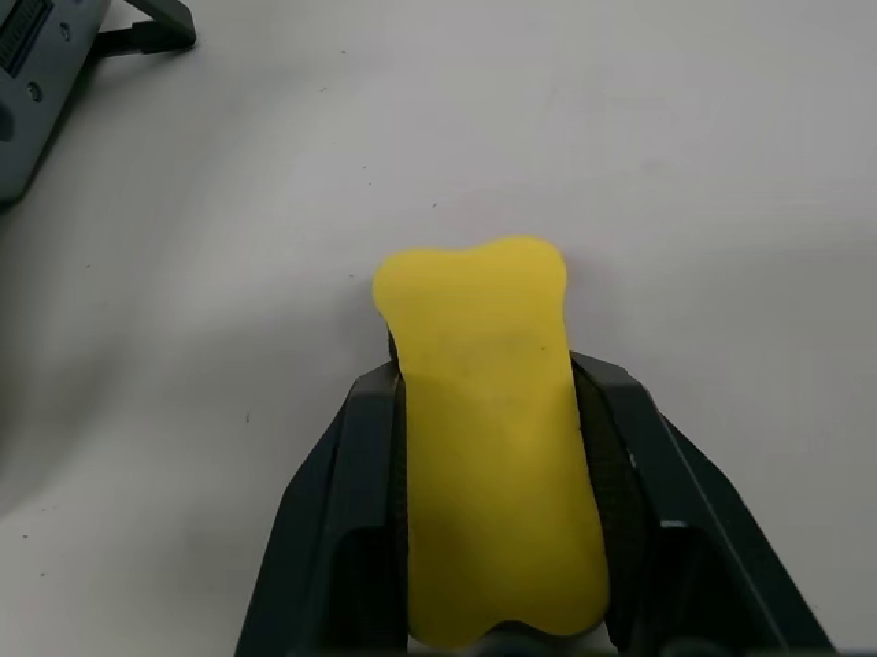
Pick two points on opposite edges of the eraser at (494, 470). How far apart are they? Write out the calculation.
Actual size ≈ 6.3 cm
Edge pixels: (470, 248), (511, 619)
Size in pixels = sqrt((511 - 470)^2 + (619 - 248)^2) = 373 px
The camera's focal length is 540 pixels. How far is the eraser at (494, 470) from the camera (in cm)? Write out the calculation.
Distance = focal length * actual size / size in pixels = 540 * 6.3 / 373 = 9.1 cm
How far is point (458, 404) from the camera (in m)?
0.088
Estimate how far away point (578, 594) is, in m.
0.073
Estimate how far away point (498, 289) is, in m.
0.099
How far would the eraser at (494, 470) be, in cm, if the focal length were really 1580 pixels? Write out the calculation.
Distance = focal length * actual size / size in pixels = 1580 * 6.3 / 373 = 26.7 cm
